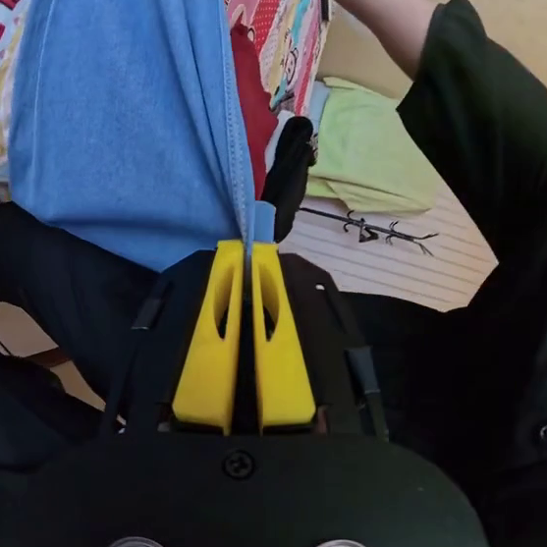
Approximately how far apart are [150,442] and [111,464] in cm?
1.0

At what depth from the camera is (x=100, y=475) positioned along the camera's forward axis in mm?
42

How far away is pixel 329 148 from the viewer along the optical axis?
6.249 ft

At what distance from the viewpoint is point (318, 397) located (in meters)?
0.069

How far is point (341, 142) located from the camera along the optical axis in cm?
187.9

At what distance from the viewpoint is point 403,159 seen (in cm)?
185.0

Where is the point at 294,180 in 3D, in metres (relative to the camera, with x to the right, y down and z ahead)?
(0.064, -0.279, 0.798)

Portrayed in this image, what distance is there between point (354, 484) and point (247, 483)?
22mm

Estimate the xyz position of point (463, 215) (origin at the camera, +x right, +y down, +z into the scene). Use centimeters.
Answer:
(160.0, -45.0, 198.1)

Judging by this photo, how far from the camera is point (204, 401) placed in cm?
6.5

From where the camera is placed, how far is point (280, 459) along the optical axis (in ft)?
0.166

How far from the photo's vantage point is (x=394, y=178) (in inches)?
74.78

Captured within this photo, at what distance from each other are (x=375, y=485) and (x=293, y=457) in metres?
0.019

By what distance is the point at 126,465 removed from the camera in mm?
45

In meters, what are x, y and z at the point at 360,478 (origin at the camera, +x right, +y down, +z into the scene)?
(0.019, 0.043, 0.047)
